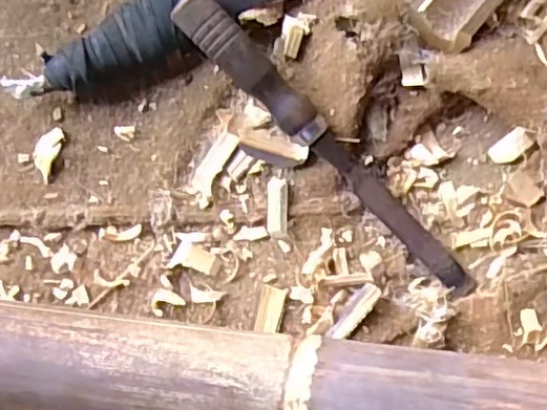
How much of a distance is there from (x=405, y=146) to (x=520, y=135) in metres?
0.068

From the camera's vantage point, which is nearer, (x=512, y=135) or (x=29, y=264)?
(x=512, y=135)

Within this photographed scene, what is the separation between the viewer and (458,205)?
408mm

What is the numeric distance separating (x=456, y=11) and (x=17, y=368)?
0.323 meters

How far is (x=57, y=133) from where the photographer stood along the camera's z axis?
434 mm

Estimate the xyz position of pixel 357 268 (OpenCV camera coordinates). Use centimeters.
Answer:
(5.4, 4.0, 42.1)

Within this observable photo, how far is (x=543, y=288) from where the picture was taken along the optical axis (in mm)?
404

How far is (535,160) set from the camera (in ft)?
1.275

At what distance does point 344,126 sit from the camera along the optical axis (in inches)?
15.50

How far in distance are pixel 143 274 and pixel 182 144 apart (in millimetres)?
90

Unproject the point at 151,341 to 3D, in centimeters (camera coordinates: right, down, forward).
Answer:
(-7.0, 7.9, 39.2)

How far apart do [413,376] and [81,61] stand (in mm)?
267

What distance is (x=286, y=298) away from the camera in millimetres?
431

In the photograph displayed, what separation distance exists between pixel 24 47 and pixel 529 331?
36.4 centimetres

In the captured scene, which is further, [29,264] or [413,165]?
[29,264]

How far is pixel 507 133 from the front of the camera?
1.297 ft

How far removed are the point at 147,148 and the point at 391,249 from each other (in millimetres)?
168

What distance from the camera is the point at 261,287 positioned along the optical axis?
43.3cm

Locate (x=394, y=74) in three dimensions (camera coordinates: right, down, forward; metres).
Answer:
(0.072, -0.078, 0.389)

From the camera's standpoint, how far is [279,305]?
431mm

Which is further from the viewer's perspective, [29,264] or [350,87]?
[29,264]
